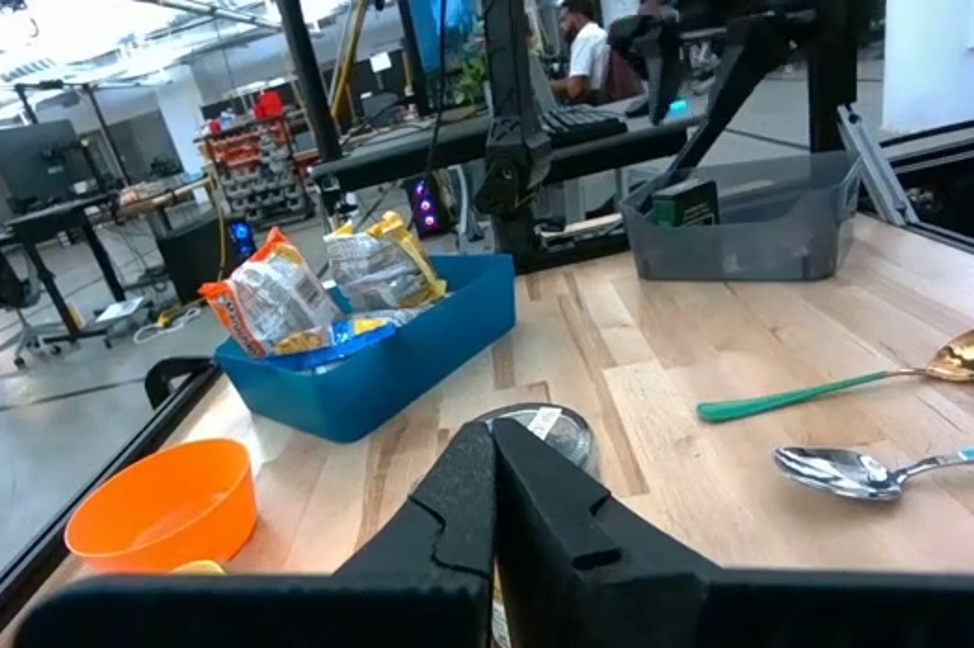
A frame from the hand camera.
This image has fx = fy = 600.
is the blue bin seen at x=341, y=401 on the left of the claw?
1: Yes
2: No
1
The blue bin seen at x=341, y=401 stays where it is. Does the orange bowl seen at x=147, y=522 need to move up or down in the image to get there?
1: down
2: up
2
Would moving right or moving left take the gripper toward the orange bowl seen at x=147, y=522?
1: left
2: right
1
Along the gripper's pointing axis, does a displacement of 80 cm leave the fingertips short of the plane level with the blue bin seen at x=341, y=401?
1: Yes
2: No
2
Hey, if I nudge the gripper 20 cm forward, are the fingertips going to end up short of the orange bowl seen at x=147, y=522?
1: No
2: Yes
2
